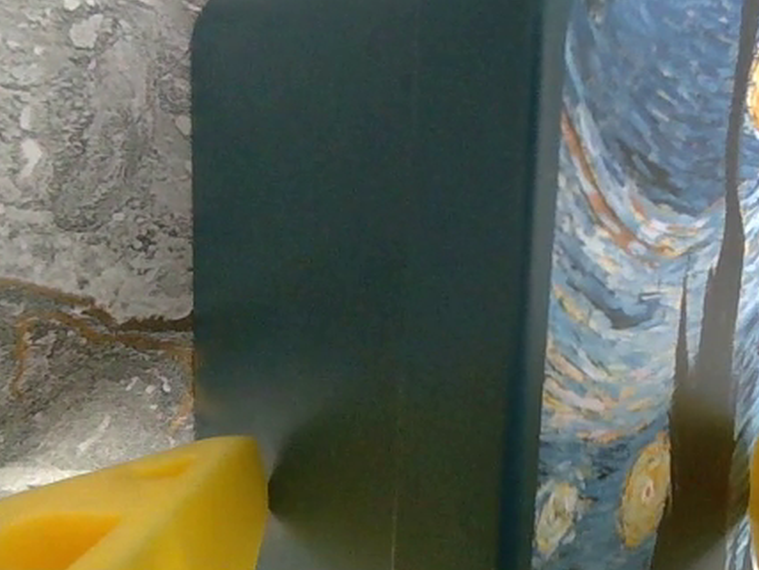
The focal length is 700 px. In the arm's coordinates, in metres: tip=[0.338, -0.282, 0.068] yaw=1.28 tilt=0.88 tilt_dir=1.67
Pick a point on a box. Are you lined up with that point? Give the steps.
Box: pixel (360, 231)
Spot straight below the gripper: (494, 471)
Gap right in the picture ≈ -0.019 m
Gap up in the picture ≈ 0.035 m
Picture right, in the arm's axes = (cos(yaw), sin(yaw)) = (cos(1.28), sin(1.28)) = (0.287, 0.958)
Picture up, in the arm's axes = (-sin(yaw), cos(yaw)) = (-0.958, 0.287)
Move = gap right × picture right + gap up × picture up = -0.019 × (0.287, 0.958) + 0.035 × (-0.958, 0.287) = (-0.039, -0.008) m
Goal = tip + move = (0.338, -0.282) + (-0.039, -0.008) = (0.299, -0.290) m
Distance to move = √((-0.039)² + (-0.008)²) = 0.040 m
Lined up (within 0.02 m)? 0.040 ≥ 0.02, so no
